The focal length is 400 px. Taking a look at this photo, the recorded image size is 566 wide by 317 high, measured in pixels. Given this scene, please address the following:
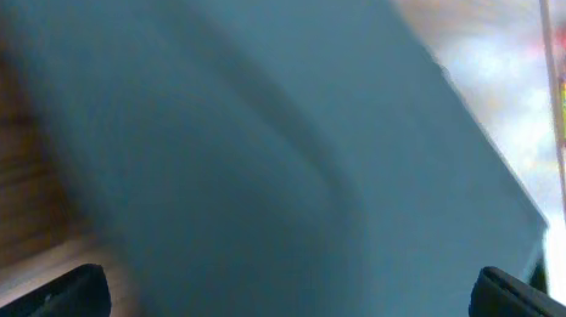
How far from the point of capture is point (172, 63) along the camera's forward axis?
5.46 inches

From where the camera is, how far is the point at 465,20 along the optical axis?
379 mm

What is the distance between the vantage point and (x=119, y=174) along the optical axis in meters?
0.123

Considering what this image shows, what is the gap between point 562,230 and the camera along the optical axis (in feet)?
2.443

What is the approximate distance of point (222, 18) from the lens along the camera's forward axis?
15.6 centimetres

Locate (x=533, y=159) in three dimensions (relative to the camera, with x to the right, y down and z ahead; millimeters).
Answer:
(371, 2, 577)

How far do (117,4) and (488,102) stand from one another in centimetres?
40.7

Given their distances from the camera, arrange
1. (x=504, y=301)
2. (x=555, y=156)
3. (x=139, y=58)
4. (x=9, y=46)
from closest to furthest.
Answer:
(x=504, y=301) → (x=9, y=46) → (x=139, y=58) → (x=555, y=156)

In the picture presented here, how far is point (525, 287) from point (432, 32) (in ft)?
0.922

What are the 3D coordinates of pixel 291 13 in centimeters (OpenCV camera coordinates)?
(0.4, -6.9, 18.7)

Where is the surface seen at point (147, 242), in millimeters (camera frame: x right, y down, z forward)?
(-44, 27, 129)

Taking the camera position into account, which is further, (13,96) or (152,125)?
(152,125)

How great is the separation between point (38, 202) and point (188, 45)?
72 mm

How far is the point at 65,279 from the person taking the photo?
0.281ft

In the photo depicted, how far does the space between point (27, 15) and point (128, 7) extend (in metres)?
0.030

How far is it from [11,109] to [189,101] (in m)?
0.055

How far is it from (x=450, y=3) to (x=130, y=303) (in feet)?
1.166

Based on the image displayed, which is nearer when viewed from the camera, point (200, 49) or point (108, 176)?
point (108, 176)

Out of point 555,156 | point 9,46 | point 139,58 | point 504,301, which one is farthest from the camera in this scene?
point 555,156

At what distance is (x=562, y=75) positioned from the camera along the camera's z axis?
836 millimetres

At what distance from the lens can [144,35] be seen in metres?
0.132

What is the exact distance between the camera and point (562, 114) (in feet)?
2.619
